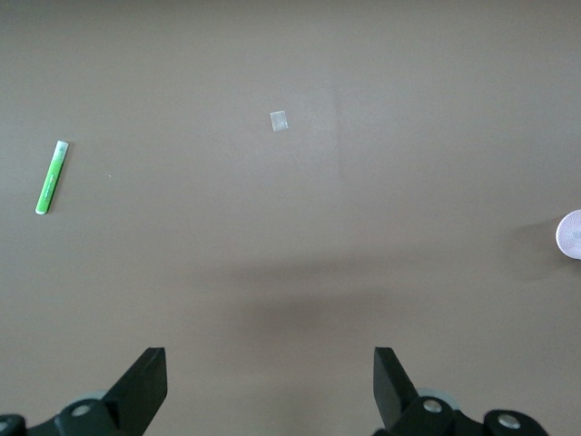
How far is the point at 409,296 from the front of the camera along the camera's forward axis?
58.2cm

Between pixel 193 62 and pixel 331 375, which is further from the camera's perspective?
pixel 331 375

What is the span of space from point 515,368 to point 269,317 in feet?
1.394

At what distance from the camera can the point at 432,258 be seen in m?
0.572

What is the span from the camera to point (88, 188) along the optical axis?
589mm

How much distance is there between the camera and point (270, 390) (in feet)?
2.019

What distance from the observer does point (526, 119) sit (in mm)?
536

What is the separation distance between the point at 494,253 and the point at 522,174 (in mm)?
131

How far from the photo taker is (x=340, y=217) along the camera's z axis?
0.572 meters

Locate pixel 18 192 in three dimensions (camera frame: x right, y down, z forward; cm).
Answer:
(-47.0, -5.1, 59.6)

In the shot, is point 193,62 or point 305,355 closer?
point 193,62

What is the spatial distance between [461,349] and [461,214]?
0.228m

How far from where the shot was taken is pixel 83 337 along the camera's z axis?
0.623m

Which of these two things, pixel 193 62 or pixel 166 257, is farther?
pixel 166 257

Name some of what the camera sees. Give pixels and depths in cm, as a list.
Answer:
- lime green pen (52, 177): 58.5 cm

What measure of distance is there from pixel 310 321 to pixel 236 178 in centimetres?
26.9

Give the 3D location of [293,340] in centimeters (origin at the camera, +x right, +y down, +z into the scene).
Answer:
(0.1, 20.2, 60.1)

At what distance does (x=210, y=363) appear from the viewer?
61.5 centimetres
